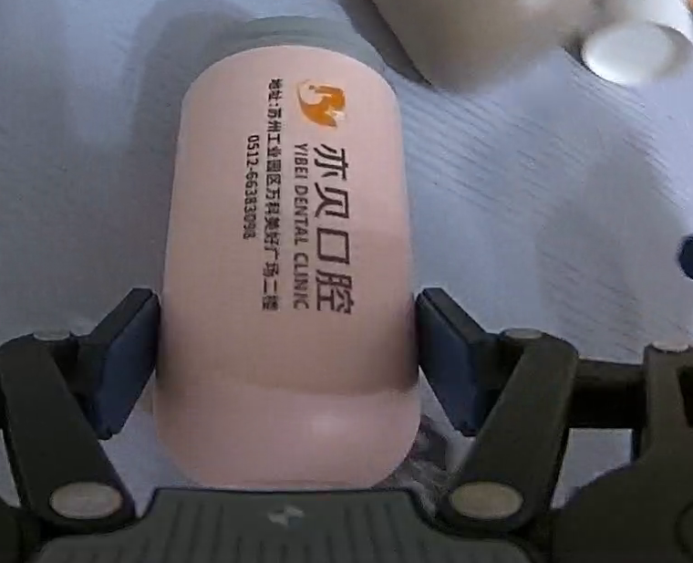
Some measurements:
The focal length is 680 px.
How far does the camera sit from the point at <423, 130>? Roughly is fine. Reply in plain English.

Estimated at 25 centimeters.

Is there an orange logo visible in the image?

Yes, an orange logo is visible.

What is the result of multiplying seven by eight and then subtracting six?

Fifty

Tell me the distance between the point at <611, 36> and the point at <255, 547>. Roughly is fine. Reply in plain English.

Approximately 27 centimeters.

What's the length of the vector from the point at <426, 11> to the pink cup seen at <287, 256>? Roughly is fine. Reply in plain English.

About 12 centimeters, straight-line.

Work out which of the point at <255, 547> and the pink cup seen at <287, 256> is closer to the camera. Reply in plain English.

the point at <255, 547>

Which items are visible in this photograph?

Pink bottle, gripper, pale surface, blurred whitish objects

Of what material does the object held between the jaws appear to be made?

It appears to be made of plastic.

